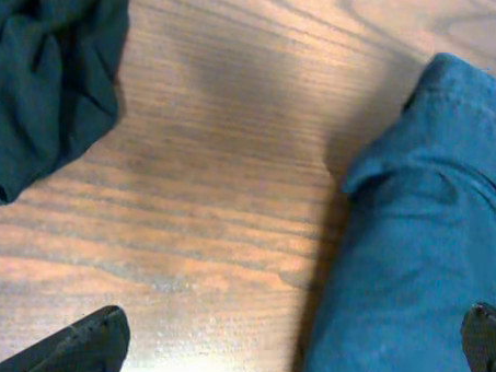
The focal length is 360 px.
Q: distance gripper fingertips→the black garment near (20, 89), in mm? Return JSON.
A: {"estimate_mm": 181}
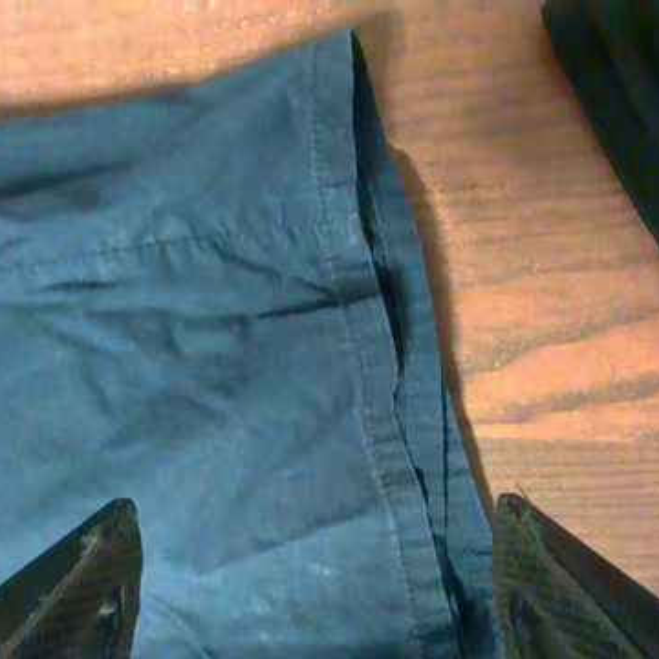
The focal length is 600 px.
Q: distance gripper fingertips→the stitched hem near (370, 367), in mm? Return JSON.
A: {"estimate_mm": 132}
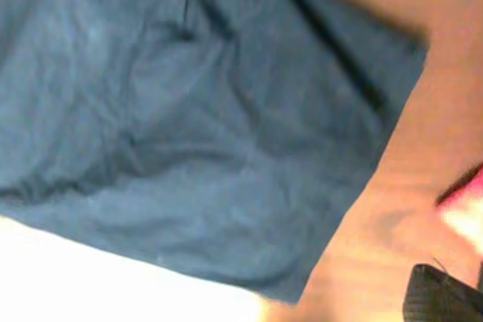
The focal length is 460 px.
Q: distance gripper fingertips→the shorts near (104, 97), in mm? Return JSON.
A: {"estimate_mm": 287}
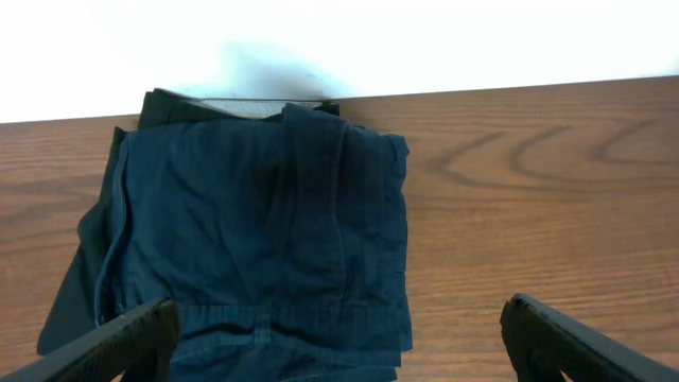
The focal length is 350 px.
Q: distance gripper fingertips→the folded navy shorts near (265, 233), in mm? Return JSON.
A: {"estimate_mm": 199}
